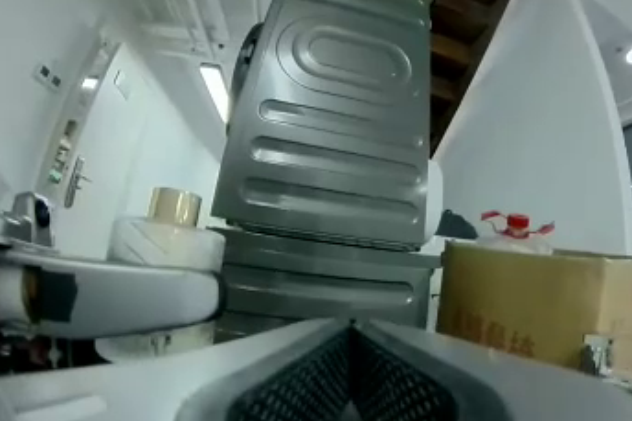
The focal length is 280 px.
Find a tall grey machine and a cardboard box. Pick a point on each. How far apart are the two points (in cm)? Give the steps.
Tall grey machine: pixel (322, 177), depth ≈ 58.4 cm
Cardboard box: pixel (519, 304), depth ≈ 55.3 cm
Gap across the image ≈ 52.9 cm
Depth gap = 58.4 - 55.3 = 3.1 cm
Distance = √(gap across the image² + depth gap²) = √(52.9² + 3.1²) = 53.0 cm
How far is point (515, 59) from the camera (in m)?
1.393
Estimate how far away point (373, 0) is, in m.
0.724
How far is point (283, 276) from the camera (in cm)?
52.4
